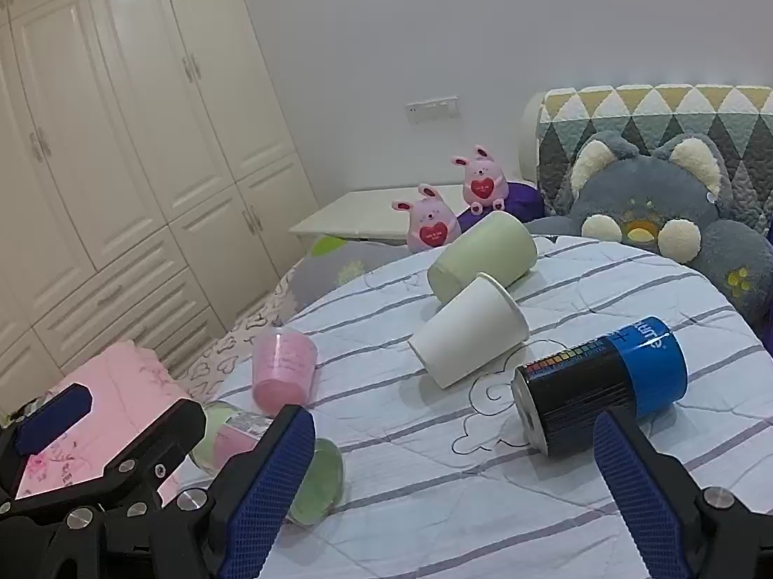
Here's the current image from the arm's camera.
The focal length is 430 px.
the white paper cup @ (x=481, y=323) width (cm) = 5.8
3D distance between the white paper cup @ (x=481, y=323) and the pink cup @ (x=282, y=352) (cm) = 19.1
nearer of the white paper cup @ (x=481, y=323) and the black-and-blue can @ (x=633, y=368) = black-and-blue can
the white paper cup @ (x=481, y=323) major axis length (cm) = 8.9
